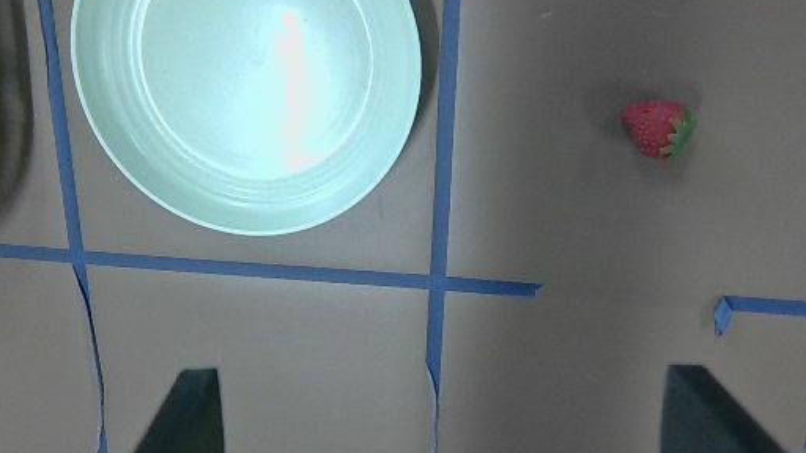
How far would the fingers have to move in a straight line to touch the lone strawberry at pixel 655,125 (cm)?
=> 26.7 centimetres
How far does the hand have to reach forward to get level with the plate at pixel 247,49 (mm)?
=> 274 millimetres
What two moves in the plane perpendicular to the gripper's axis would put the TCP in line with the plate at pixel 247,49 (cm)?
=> 9.6 centimetres left, then 7.1 centimetres up
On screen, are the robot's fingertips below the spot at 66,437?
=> no
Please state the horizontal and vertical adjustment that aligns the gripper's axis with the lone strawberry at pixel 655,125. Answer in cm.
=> 12.2 centimetres right, then 3.3 centimetres up
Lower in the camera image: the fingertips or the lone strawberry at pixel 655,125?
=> the fingertips
